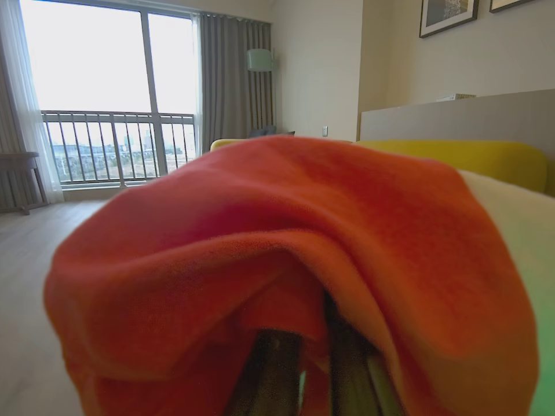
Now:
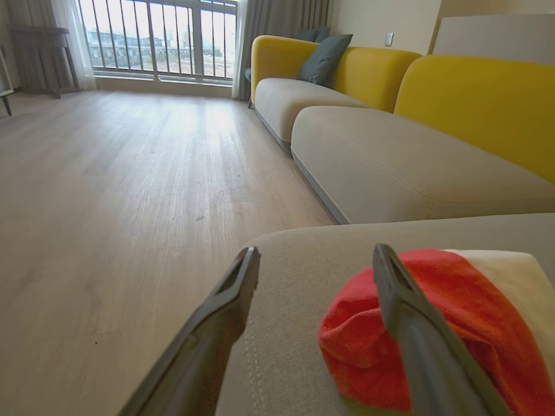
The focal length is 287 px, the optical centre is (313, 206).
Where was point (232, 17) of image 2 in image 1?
[190, 127]
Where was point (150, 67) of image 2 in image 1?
[117, 176]
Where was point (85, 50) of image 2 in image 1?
[53, 167]
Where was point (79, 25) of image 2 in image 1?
[47, 145]
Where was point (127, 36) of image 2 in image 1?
[93, 152]
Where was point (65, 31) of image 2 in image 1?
[34, 154]
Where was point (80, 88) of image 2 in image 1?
[48, 202]
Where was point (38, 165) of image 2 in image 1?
[13, 283]
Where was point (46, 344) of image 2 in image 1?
out of view
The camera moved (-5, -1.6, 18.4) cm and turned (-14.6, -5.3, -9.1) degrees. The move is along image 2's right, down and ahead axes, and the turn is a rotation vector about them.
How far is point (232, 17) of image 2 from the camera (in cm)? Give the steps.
Match in image 1: (190, 127)
Lens distortion: small
Without the rotation = (190, 127) rotated by (14.6, 5.3, 9.1) degrees = (229, 26)
Shift in y = 26 - 17 = 9 px, too small to triangulate
Estimated depth ≈ 322.3 cm
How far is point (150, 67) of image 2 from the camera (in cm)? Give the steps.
Match in image 1: (117, 176)
Lens distortion: small
Without the rotation = (117, 176) rotated by (14.6, 5.3, 9.1) degrees = (154, 73)
Shift in y = 73 - 67 = 6 px, too small to triangulate
Estimated depth ≈ 317.6 cm
